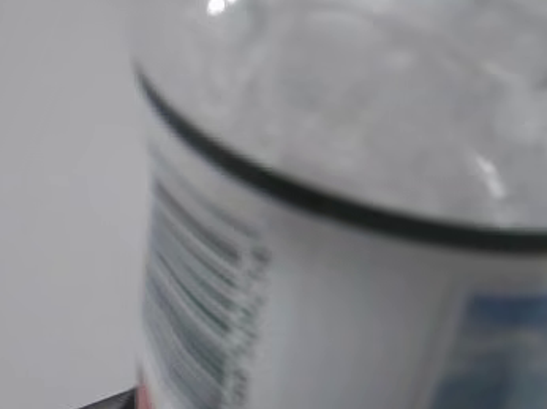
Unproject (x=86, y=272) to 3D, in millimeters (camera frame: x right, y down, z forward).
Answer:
(-75, 27, 309)

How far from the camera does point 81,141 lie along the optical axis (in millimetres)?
309

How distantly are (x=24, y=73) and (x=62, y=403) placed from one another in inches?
5.03

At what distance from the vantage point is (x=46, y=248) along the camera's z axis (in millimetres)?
300

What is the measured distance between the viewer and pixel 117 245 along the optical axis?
316mm

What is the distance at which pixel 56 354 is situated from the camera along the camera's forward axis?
0.984 ft

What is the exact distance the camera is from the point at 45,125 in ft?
0.99

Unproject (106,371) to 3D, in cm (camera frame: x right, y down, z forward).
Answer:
(-6.7, 6.8, 31.2)

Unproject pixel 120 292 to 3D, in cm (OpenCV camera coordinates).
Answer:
(-6.2, 3.6, 31.6)

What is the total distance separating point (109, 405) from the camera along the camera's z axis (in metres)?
0.31

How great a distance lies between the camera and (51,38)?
304 mm

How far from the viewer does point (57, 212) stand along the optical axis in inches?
11.95

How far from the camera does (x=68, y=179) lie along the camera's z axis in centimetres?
30.7

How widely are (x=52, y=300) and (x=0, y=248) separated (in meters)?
0.03
